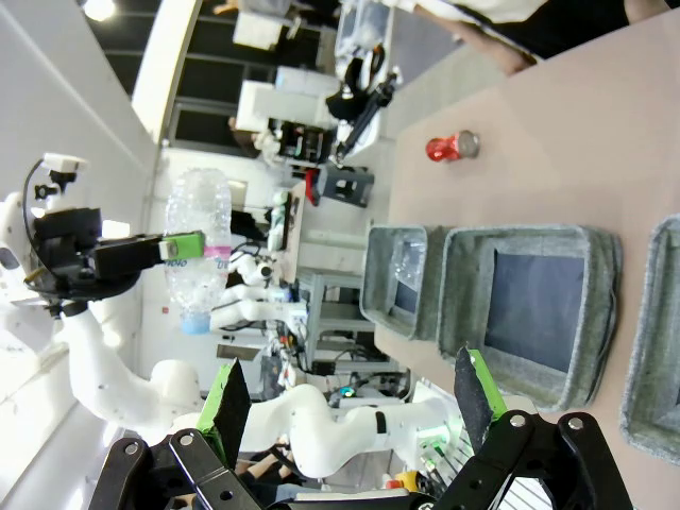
Question: What distance separates the surface at (64, 63) from the camera? In feet, please. A rough figure will do. Return JSON.
Answer: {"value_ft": 7}

Question: What margin of depth does the surface at (428, 35) have over the surface at (583, 325)? In feet, please. A rough figure will do. Return JSON.
Answer: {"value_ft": 8}

Question: Compute the depth of the surface at (182, 68) in camera coordinates. In feet, please. A rough figure will do. Return JSON.
Answer: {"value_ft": 17}

Question: am i right that the surface at (565, 307) is further from camera than the surface at (437, 44)
Return JSON.
Answer: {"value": false}

